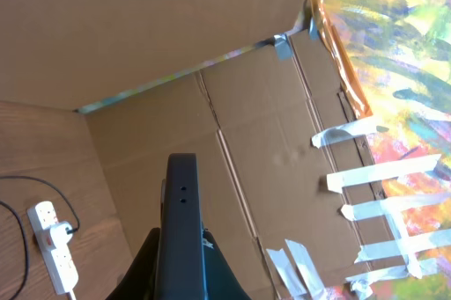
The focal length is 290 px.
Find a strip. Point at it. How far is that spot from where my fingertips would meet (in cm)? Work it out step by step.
Where the fingertips would meet: at (183, 243), depth ≈ 9.5 cm
Strip: at (370, 173), depth ≈ 90.0 cm
Forward = object depth − fingertip depth = 90.0 − 9.5 = 80.5 cm
Right of the fingertips ≈ 58.6 cm
Down from the fingertips ≈ 6.7 cm
Distance = √(forward² + right² + down²) = √(80.5² + 58.6² + 6.7²) = 99.8 cm
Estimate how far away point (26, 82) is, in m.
0.62
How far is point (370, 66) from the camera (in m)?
0.89
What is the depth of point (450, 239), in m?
0.88
